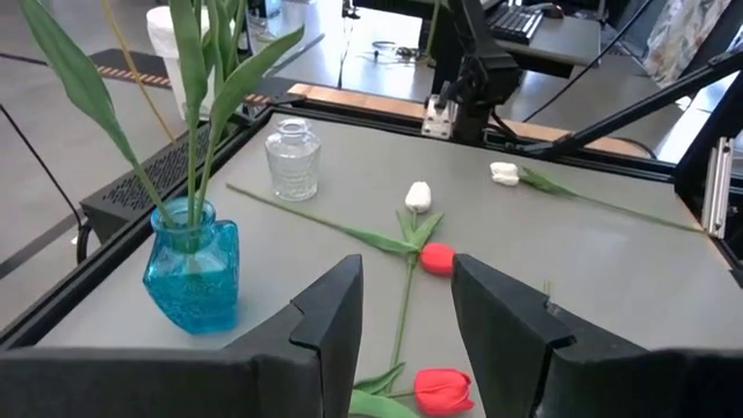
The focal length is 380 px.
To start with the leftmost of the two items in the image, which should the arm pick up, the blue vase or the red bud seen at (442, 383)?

The blue vase

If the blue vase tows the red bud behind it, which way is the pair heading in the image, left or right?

Left

